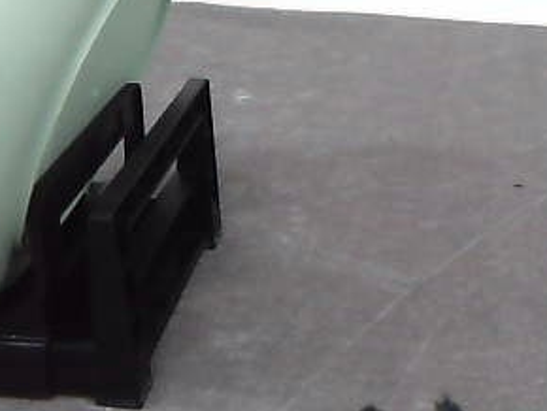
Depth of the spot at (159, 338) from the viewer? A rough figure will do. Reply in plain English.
Approximately 34 cm.
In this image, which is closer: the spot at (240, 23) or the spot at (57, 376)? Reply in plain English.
The spot at (57, 376), by the look of it.
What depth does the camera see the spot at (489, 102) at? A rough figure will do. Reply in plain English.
I'd estimate 54 cm.
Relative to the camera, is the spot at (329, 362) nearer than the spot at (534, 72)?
Yes.
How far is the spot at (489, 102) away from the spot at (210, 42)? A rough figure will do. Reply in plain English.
Looks like 21 cm.
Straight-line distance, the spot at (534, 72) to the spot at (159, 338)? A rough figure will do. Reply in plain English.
The distance is about 37 cm.
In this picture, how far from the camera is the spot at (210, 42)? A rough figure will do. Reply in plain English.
The spot at (210, 42) sits about 64 cm away.
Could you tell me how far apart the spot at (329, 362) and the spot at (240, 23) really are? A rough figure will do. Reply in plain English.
My estimate is 41 cm.
